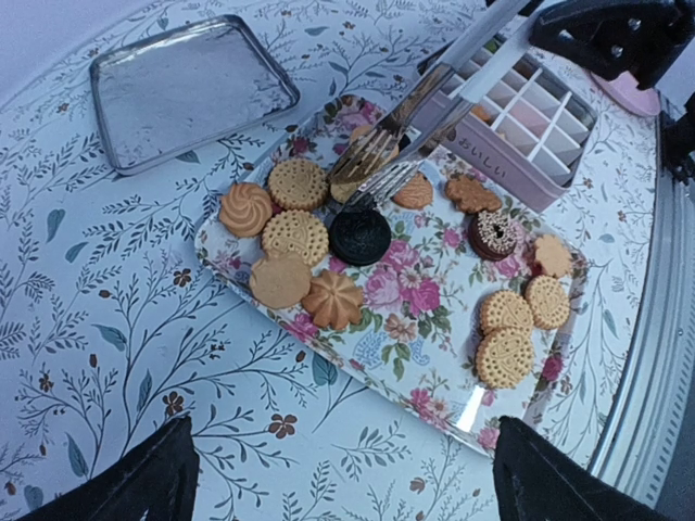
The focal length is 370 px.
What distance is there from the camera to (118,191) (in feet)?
0.878

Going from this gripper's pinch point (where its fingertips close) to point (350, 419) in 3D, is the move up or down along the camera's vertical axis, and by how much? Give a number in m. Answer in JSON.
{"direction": "down", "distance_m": 0.060}

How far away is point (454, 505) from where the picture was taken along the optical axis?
220 mm

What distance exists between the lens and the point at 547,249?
0.985 feet

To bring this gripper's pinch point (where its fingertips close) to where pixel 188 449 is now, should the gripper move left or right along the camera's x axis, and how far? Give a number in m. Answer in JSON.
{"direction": "left", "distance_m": 0.044}

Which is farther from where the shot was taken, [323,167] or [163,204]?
[323,167]

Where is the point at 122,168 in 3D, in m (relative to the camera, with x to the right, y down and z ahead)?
(-0.189, -0.074, 0.270)

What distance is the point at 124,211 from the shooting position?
26.2 centimetres

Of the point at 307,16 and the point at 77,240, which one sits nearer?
the point at 77,240

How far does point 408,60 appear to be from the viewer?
1.283 ft

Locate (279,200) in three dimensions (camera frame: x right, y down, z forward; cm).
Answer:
(-4.9, -4.2, 27.3)

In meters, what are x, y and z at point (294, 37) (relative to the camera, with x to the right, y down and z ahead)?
(-0.057, -0.252, 0.375)

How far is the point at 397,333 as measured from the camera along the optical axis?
10.27 inches

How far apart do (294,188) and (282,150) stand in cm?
3.9

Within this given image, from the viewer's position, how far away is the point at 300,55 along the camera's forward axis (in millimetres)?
362

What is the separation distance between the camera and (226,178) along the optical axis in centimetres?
28.9

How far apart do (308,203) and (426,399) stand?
16.8 cm

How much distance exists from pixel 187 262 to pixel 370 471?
0.651 feet

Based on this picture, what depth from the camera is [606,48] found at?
0.142 m

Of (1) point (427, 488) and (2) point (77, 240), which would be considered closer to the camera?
(1) point (427, 488)

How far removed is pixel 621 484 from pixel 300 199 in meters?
0.401

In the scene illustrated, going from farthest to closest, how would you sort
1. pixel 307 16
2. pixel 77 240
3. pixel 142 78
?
pixel 307 16 → pixel 142 78 → pixel 77 240

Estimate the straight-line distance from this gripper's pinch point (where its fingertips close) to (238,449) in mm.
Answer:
159

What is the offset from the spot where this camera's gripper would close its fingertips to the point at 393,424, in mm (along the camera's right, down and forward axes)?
(34, 66, 145)

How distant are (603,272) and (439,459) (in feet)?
0.849

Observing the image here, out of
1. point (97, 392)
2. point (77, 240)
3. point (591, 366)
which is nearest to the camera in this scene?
point (97, 392)

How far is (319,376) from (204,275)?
4.30 inches
